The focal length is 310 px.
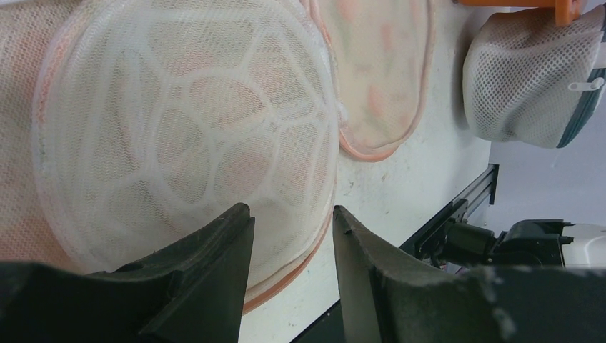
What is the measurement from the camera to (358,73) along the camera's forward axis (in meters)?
0.238

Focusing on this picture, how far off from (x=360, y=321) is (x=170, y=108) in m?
0.112

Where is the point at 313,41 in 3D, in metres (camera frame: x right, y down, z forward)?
(0.006, -0.071, 0.164)

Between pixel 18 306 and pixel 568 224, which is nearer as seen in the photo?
pixel 18 306

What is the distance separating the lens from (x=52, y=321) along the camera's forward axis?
36 millimetres

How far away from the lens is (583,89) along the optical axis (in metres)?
0.299

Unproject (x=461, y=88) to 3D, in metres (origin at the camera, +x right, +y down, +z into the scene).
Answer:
(0.219, -0.119, 0.420)

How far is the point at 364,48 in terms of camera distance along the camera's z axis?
23.7 cm

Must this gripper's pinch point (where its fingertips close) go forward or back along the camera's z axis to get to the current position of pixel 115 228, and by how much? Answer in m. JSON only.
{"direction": "back", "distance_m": 0.028}

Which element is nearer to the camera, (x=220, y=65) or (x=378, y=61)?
(x=220, y=65)

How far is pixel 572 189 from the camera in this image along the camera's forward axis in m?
0.588

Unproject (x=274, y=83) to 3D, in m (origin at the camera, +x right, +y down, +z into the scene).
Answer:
(-0.015, -0.049, 0.166)

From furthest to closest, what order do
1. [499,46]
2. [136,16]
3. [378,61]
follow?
[499,46] → [378,61] → [136,16]

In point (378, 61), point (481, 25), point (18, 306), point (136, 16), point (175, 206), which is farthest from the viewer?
point (481, 25)

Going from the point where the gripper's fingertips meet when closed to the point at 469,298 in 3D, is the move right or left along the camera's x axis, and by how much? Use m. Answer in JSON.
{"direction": "right", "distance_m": 0.023}

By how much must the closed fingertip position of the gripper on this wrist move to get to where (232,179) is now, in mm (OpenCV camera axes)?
(-31, -15, 15)

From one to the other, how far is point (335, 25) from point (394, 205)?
200 mm

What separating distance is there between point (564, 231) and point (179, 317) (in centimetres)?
45.7

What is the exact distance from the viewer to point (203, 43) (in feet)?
0.442

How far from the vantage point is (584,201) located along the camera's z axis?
0.581 m

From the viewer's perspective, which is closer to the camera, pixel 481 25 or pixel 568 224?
pixel 568 224

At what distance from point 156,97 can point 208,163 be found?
0.131 feet

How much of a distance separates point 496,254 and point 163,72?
1.432 ft

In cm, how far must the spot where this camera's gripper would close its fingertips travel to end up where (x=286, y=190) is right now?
3.4

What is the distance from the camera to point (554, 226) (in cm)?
38.0

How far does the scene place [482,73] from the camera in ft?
1.191

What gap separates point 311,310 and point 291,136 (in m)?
0.153
